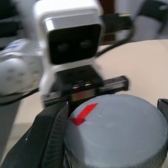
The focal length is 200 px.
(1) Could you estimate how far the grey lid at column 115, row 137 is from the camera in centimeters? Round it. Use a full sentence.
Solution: The z-distance from the camera to the grey lid at column 115, row 137 is 8 centimetres.
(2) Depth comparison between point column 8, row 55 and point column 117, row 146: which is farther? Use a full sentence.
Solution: In this photo, of point column 8, row 55 and point column 117, row 146, the more distant one is point column 8, row 55.
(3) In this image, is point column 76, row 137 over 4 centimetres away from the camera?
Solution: Yes.
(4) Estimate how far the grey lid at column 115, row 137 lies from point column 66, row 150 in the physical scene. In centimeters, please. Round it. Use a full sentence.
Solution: The 3D distance between point column 66, row 150 and the grey lid at column 115, row 137 comes to 2 centimetres.
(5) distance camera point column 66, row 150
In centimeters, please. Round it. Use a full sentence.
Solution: The distance between the lens and point column 66, row 150 is 8 centimetres.
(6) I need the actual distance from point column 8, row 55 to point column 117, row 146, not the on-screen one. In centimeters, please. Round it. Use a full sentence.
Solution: The straight-line distance between point column 8, row 55 and point column 117, row 146 is 19 centimetres.
